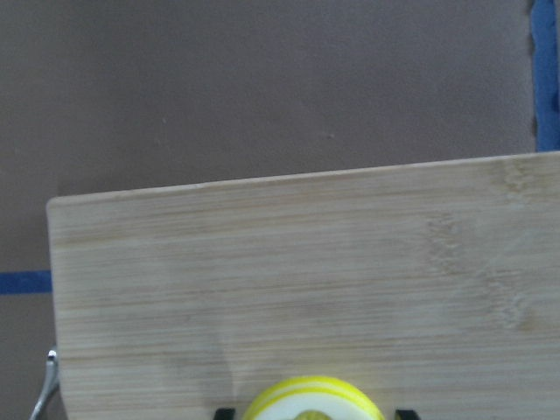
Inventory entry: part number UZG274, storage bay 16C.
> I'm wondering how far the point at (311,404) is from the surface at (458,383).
5.8 centimeters
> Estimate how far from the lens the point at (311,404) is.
14.5 centimeters
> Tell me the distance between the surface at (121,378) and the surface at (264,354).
6.0 centimeters
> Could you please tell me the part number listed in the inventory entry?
UZG274
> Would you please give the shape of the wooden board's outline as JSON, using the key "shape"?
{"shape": "rectangular"}
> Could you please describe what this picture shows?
A light wooden board lies on a grey-brown surface marked with blue strips, with a rounded yellow and white object at the bottom edge and a shiny metal item partly visible at the lower left.
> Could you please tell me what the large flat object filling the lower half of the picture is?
A light wooden board
